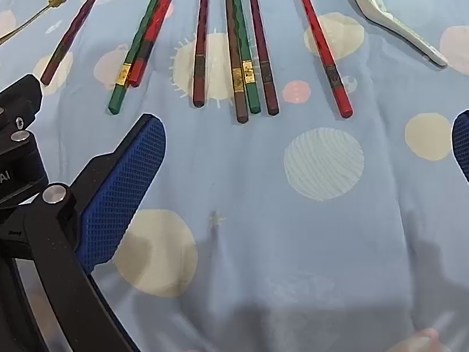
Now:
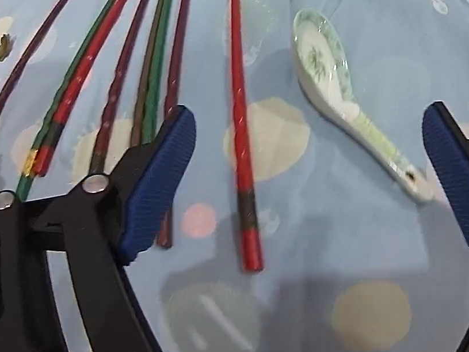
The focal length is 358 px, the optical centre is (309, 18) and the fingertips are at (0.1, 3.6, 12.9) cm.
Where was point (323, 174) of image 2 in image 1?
[377, 53]
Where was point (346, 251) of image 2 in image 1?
[403, 97]
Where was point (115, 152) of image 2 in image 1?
[213, 55]
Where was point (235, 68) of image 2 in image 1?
out of view
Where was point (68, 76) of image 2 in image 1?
[150, 8]
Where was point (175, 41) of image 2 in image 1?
out of view
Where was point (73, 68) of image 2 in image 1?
[154, 2]
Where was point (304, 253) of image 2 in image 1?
[377, 102]
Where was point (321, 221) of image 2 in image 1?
[383, 81]
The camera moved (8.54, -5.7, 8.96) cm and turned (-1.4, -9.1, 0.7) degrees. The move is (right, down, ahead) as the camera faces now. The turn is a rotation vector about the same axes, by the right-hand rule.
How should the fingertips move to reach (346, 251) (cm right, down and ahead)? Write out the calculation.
Match in image 1: (403, 97)
Lens distortion: too large to triangulate
Depth by eye ≈ 13.5 cm
Right of the camera ≈ 1.6 cm
Down from the camera ≈ 10.4 cm
From the fingertips = (right, down, depth) - fingertips = (1.6, 10.4, 13.5) - (0.1, 3.6, 12.9) = (1.5, 6.8, 0.6) cm
If I closed now, would that point be between the fingertips? no
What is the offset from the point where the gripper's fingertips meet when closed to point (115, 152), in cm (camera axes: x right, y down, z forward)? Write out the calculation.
Match in image 1: (213, 55)
Lens distortion: too large to triangulate
Depth by eye ≈ 17.7 cm
Right of the camera ≈ -11.4 cm
Down from the camera ≈ 7.9 cm
From the fingertips = (right, down, depth) - fingertips = (-11.4, 7.9, 17.7) - (0.1, 3.6, 12.9) = (-11.5, 4.3, 4.8) cm
If I closed now, would that point be between the fingertips? no
